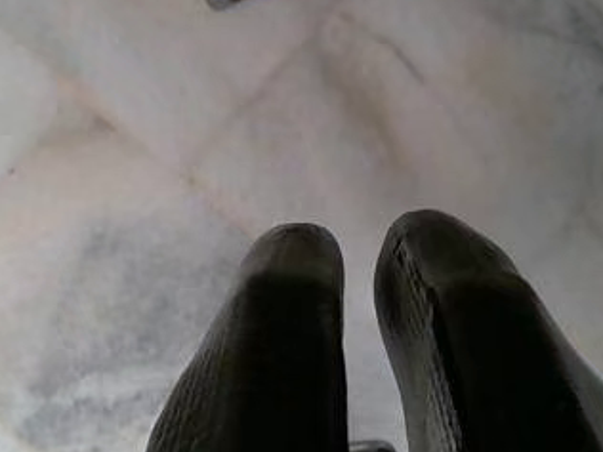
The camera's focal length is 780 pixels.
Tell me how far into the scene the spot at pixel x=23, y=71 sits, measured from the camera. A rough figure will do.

69 cm

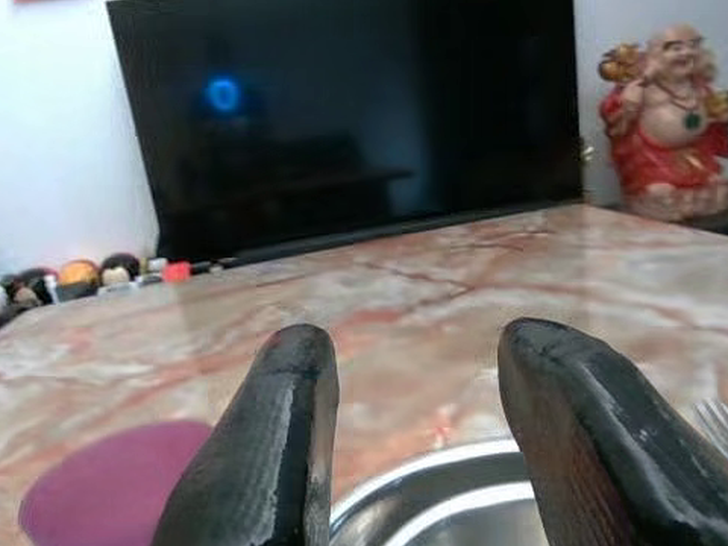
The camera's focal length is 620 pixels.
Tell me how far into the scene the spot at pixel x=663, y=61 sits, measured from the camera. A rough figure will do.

150 cm

